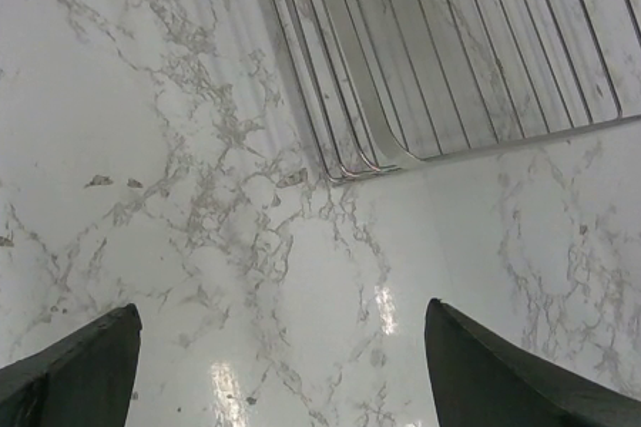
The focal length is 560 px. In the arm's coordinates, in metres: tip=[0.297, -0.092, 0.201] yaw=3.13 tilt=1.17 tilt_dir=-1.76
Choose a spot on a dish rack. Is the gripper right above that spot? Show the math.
Dish rack: at (440, 46)
Spot straight below the gripper: (154, 359)
Error right in the picture ~ 0.220 m
Error up in the picture ~ 0.260 m
Picture right, in the arm's axes = (cos(yaw), sin(yaw)) = (cos(3.13), sin(3.13)) = (-1.000, 0.012)
Picture up, in the arm's axes = (-sin(yaw), cos(yaw)) = (-0.012, -1.000)
Move = error right * picture right + error up * picture up = 0.220 * (-1.000, 0.012) + 0.260 * (-0.012, -1.000) = (-0.223, -0.257) m
Target = tip + move = (0.297, -0.092) + (-0.223, -0.257) = (0.074, -0.349) m
Distance to move = sqrt((-0.223)**2 + (-0.257)**2) = 0.340 m
Lined up (within 0.02 m)? 0.340 >= 0.02, so no
